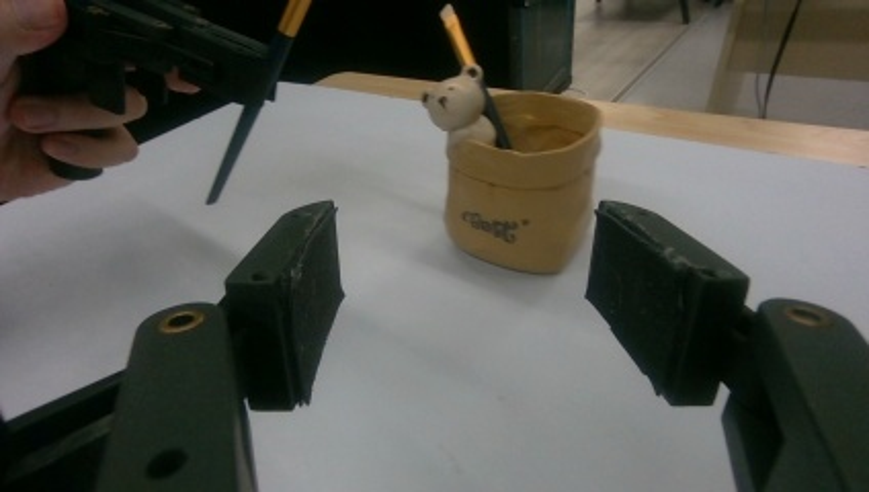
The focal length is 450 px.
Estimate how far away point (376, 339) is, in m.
0.228
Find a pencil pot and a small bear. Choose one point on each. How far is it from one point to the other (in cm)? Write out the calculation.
Pencil pot: pixel (517, 214), depth: about 22.1 cm
Small bear: pixel (453, 99), depth: about 20.6 cm
Offset across the image: about 6.1 cm
Depth offset = 22.1 - 20.6 = 1.5 cm
Distance = sqrt(offset across the image^2 + depth offset^2) = sqrt(6.1^2 + 1.5^2) = 6.3 cm
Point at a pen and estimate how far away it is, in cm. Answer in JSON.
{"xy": [281, 35], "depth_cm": 19.1}
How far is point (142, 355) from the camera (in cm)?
6.4
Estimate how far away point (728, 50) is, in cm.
126.8
